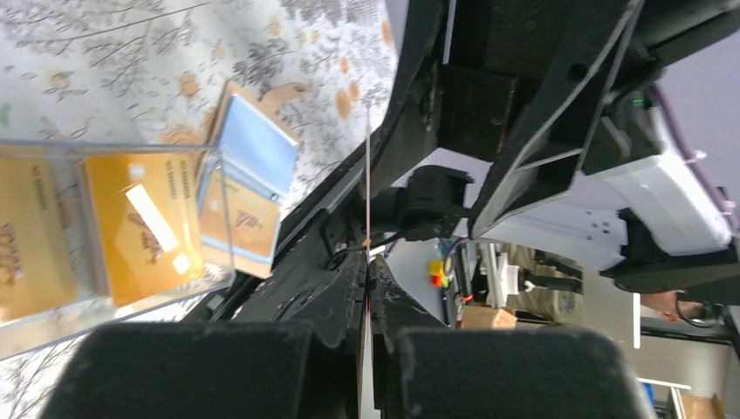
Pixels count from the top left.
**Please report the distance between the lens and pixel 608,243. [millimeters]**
The depth is 430 millimeters.

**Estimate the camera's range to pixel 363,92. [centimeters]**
The camera is 56.2 centimeters from pixel 363,92.

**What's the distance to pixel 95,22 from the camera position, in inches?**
Roughly 9.4 inches from the viewpoint.

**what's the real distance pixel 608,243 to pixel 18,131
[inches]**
About 20.7 inches.

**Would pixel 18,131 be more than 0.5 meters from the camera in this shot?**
No

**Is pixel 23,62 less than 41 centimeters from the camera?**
Yes

